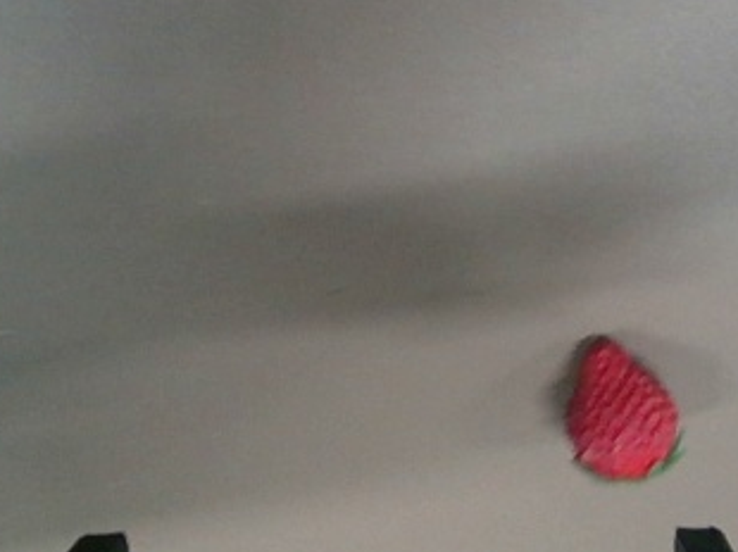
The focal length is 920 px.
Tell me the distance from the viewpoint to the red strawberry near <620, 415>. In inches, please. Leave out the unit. 9.6
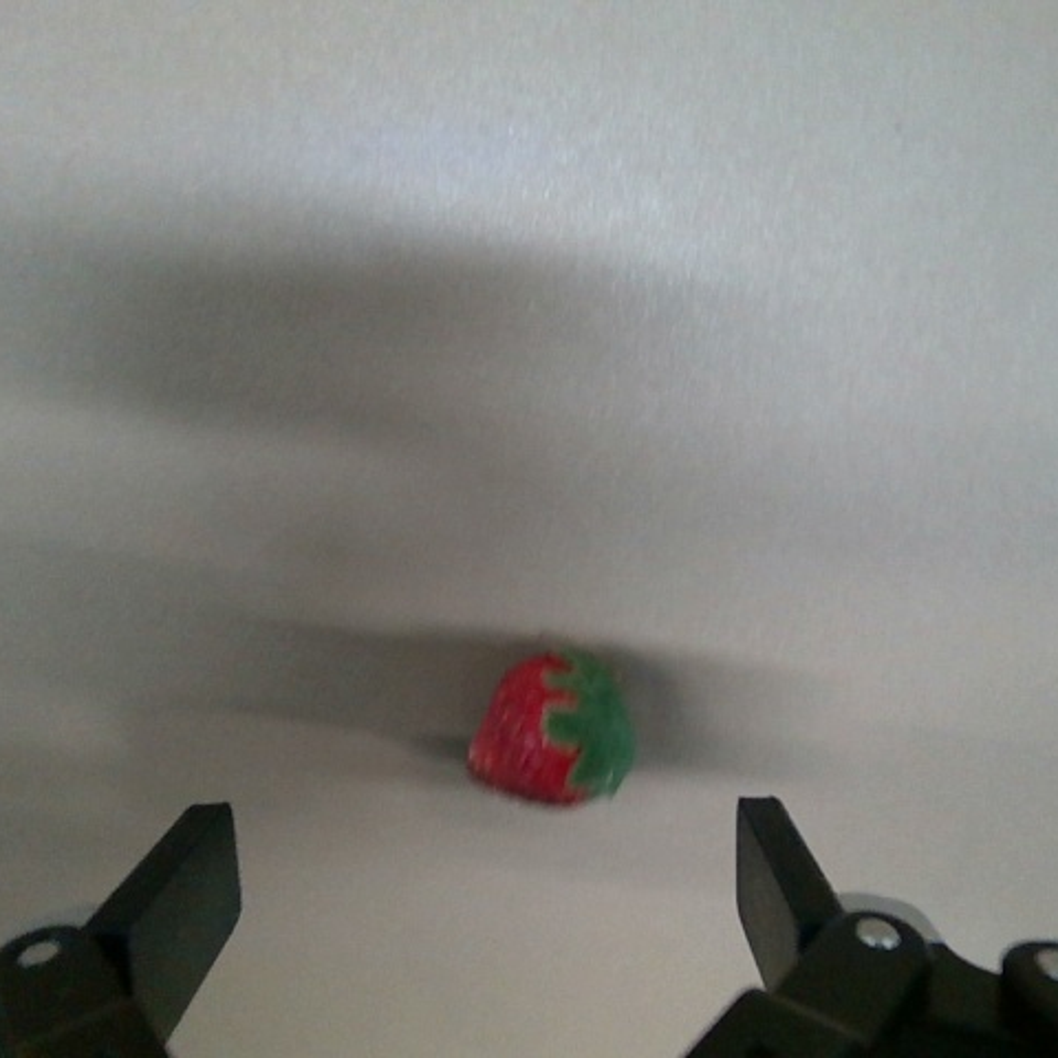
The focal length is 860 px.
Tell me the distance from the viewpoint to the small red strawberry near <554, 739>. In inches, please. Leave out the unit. 6.2
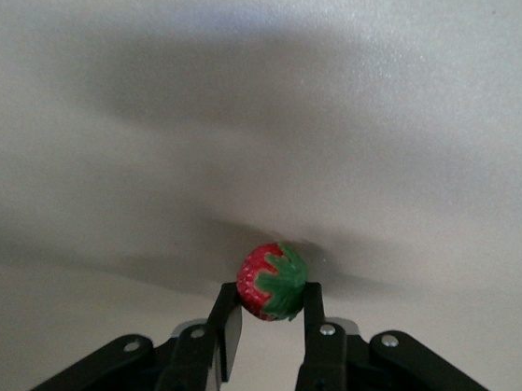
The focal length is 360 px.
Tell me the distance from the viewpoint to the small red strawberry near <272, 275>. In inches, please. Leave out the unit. 5.5
